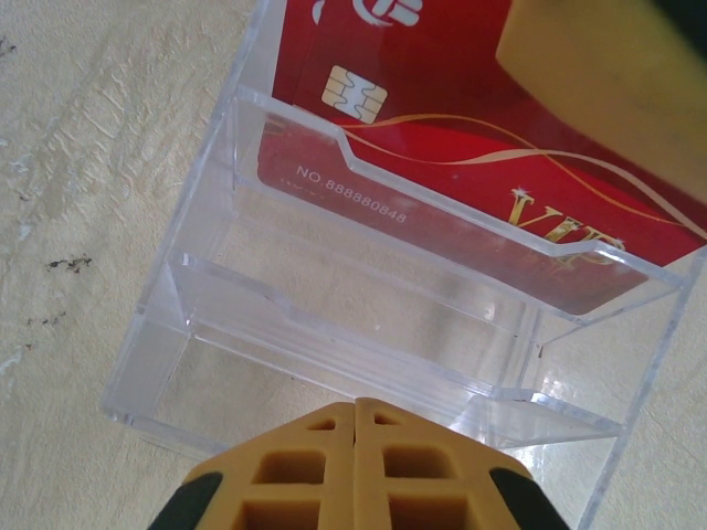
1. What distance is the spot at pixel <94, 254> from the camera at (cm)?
12.8
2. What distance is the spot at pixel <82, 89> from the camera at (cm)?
13.3
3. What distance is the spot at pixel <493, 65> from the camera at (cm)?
6.7
